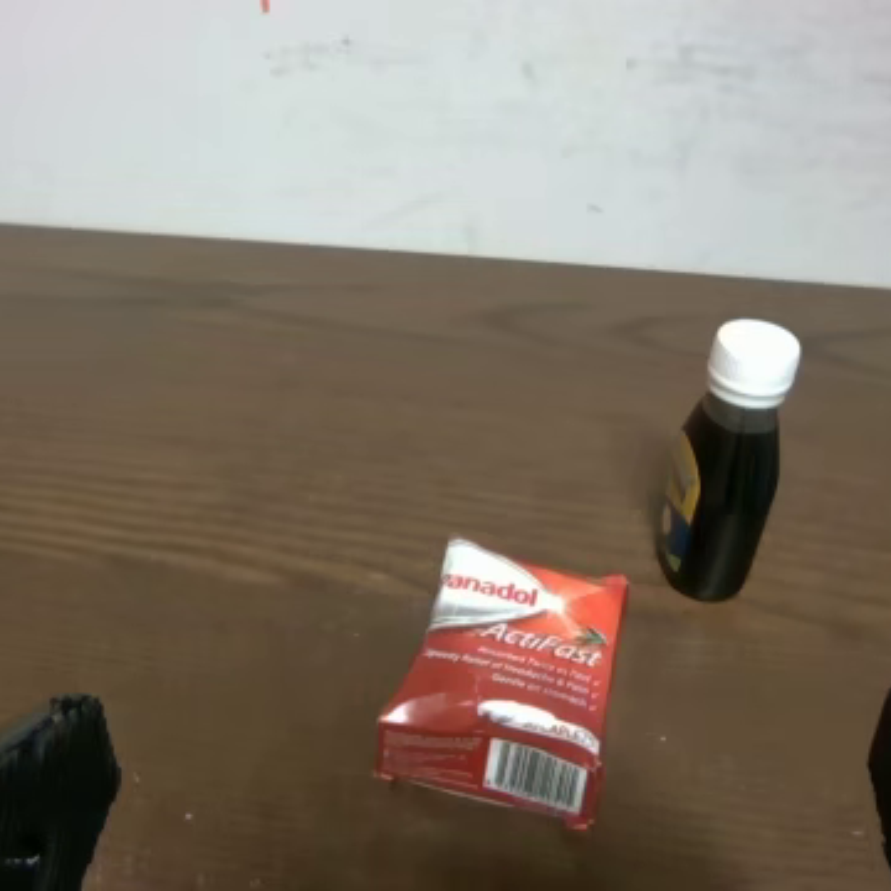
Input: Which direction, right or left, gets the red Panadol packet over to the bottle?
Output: right
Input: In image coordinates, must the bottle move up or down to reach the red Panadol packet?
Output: down
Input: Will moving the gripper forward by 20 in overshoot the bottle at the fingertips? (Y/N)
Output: Y
